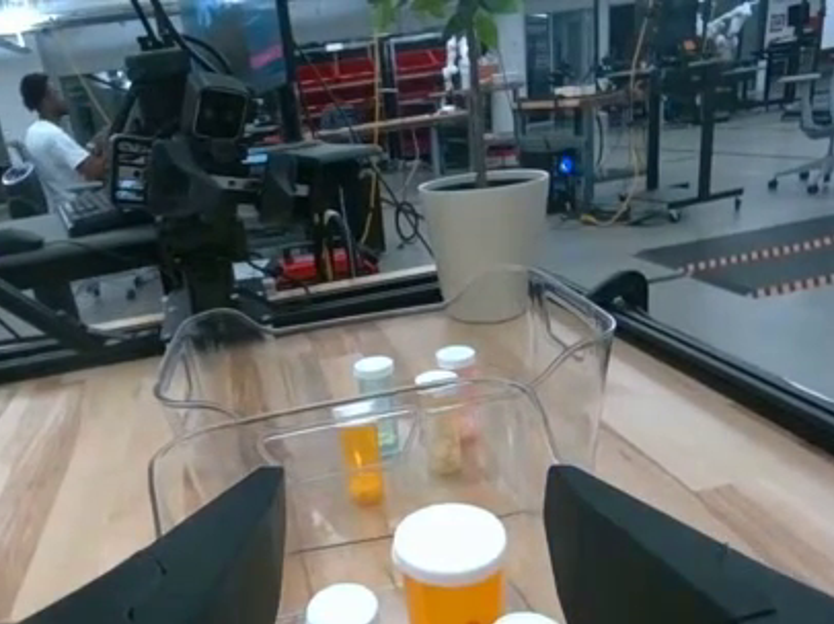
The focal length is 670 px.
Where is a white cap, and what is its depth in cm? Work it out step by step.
Location: (448, 540)
Edge pixels: (393, 544), (506, 544)
Size in the image = 506 - 393 = 113 px
Actual size: about 4.4 cm
Distance = focal length * actual size / size in the image = 670 * 4.4 / 113 = 26.1 cm
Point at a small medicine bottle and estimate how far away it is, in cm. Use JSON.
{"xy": [339, 612], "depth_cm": 24.9}
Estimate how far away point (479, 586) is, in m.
0.260
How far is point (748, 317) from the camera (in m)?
2.430
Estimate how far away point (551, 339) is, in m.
0.622
